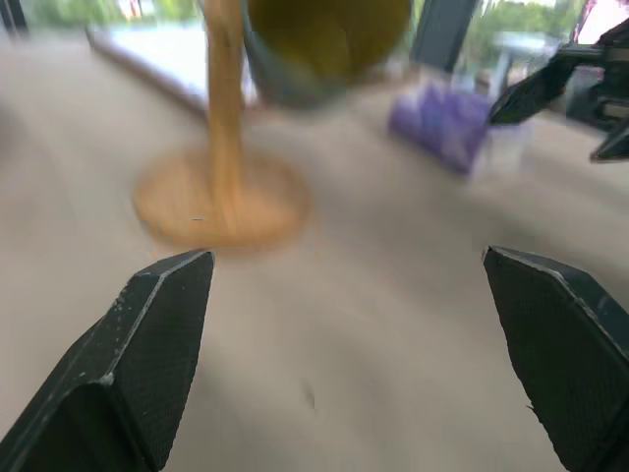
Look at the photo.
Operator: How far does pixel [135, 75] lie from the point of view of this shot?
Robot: About 0.473 meters
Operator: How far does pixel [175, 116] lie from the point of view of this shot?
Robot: About 0.396 meters
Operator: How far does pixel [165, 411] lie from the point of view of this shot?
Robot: About 0.069 meters
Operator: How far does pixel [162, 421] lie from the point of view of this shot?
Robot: About 0.068 meters
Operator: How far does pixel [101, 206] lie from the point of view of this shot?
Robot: About 0.258 meters
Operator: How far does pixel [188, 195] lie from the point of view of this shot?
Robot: About 0.280 meters
